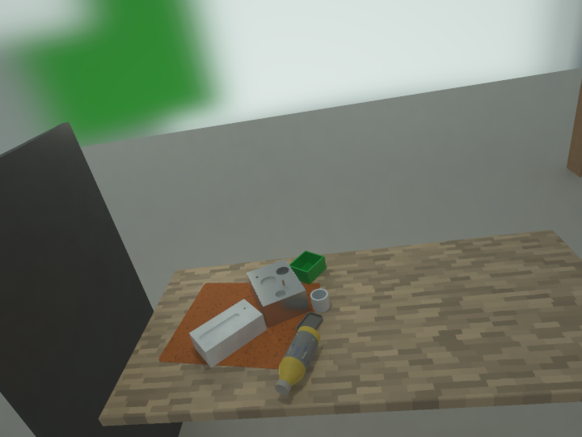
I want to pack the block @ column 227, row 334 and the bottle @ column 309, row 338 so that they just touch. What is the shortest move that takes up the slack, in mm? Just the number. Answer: 99
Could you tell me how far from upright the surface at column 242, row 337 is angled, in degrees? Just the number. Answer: 0
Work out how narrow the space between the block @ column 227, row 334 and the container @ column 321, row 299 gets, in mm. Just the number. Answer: 128
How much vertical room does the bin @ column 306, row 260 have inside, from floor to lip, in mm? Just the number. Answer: 39
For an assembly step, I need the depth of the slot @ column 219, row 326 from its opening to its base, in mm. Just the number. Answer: 5
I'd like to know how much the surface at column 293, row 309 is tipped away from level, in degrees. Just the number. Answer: 90
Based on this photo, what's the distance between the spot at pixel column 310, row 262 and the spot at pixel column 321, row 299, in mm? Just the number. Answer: 215
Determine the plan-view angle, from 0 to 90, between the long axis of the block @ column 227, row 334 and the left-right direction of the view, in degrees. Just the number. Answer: 38
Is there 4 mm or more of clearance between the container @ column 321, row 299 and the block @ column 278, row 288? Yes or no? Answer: yes
